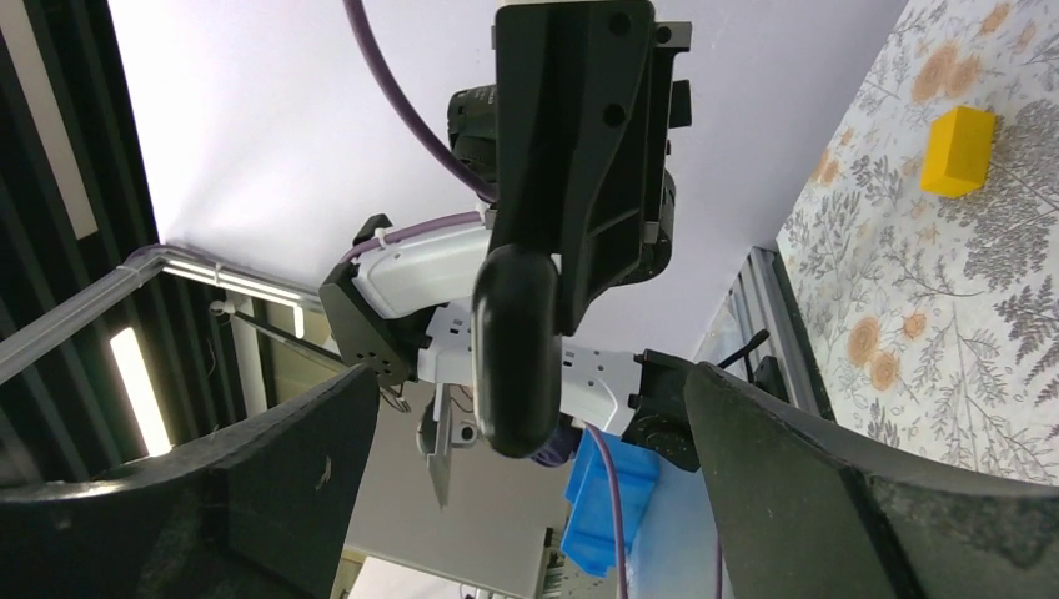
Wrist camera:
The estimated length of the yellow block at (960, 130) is 6 cm.
